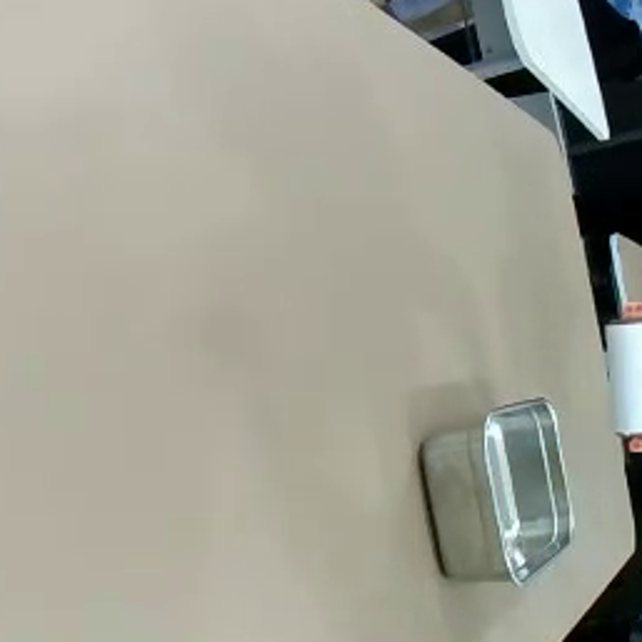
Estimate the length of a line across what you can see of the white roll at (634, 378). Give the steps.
Real size ≈ 10.1 cm
Endpoints: (630, 321), (638, 433)
Size in pixels = √((638 − 630)² + (433 − 321)²) = 112 px
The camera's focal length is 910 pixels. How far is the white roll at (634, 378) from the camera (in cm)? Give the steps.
Depth = focal length × real size ÷ size in pixels = 910 × 10.1 ÷ 112 = 82.1 cm
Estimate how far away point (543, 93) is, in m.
1.447
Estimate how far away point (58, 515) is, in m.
0.331
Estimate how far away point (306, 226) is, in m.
0.543
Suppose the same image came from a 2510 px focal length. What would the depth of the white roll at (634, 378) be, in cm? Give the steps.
Depth = focal length × real size ÷ size in pixels = 2510 × 10.1 ÷ 112 = 226.3 cm
